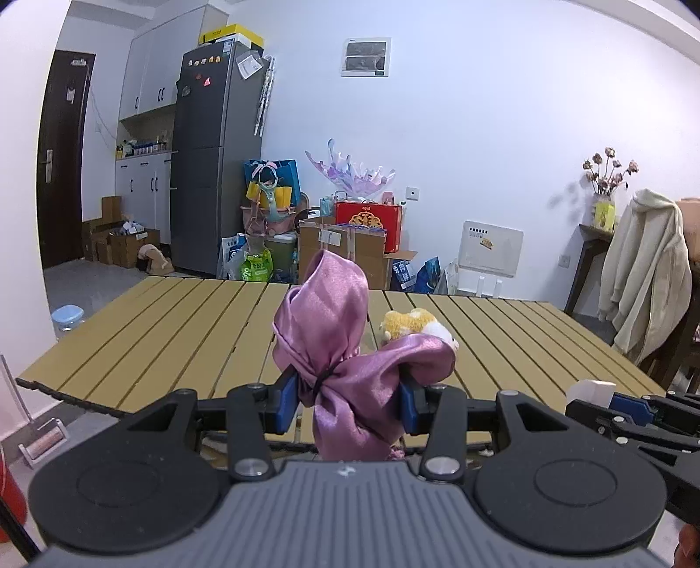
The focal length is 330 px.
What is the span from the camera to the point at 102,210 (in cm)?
265.6

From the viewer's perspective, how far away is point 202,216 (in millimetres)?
2175

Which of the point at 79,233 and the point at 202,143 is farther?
the point at 79,233

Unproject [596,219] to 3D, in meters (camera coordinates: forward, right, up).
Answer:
(1.657, 1.629, 0.472)

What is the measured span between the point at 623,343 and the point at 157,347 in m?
1.347

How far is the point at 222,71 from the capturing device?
5.866ft

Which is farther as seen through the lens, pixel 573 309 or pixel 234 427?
pixel 573 309

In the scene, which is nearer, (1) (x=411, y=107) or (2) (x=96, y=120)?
(1) (x=411, y=107)

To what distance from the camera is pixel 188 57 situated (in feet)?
5.935

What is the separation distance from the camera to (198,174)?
82.24 inches

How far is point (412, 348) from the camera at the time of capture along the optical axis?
13.4 cm

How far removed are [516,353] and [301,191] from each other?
2.141m

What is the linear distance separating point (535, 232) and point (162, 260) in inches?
111.39

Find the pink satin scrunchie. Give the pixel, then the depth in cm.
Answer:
[345, 349], 13.6 cm

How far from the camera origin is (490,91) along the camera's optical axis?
1.827 m

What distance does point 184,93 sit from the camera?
6.287 feet

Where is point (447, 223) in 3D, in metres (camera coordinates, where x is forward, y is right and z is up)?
(2.196, 0.698, 0.484)

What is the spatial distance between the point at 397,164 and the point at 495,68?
1.065 metres
